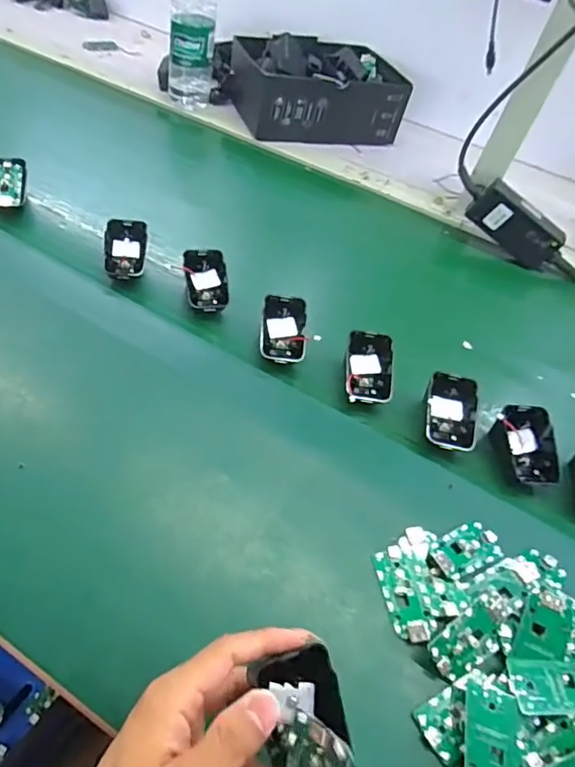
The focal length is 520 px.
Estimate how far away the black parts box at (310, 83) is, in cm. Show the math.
Opposite edges: (231, 85), (410, 94)
Physical size: about 28.4 cm
Apparent size = sqrt((410 - 231)^2 + (94 - 85)^2) = 179 px
Distance = focal length * physical size / apparent size = 520 * 28.4 / 179 = 82.5 cm
